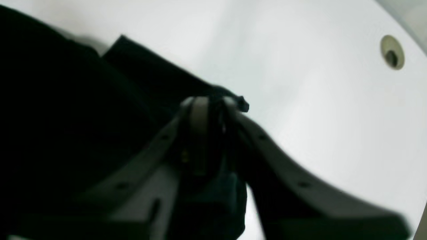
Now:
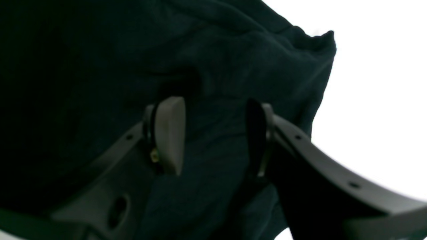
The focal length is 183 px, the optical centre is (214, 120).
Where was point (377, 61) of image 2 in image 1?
[301, 102]
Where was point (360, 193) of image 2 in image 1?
on the gripper
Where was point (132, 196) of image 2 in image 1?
on the gripper
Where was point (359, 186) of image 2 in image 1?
on the gripper
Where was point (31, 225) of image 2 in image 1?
on the gripper
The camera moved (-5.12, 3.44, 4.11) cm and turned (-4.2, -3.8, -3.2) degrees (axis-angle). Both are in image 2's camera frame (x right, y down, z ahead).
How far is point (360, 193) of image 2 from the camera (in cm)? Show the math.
Same point in image 1: it moves with the camera, so can't triangulate
Depth by eye ~ 4.8 cm
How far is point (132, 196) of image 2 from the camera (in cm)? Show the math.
Same point in image 1: it moves with the camera, so can't triangulate
Depth by eye ~ 7.4 cm
